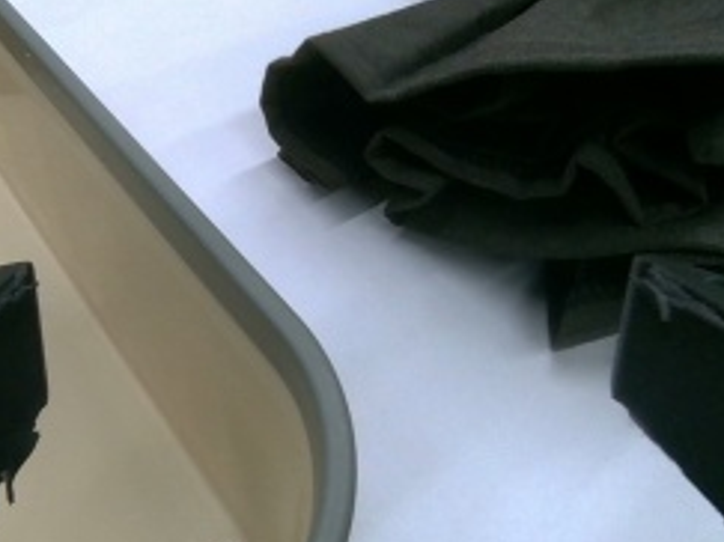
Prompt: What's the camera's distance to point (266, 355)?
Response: 106 mm

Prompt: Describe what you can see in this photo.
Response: A crumpled dark item lies on a white surface at the upper right. At the left is part of a beige container with a grey rim and a rounded corner. The black tips of a gripper show at the left and right edges.

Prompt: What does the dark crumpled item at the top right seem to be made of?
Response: Fabric

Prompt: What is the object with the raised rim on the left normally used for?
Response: Holding or carrying things

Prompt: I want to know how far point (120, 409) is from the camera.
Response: 183 mm

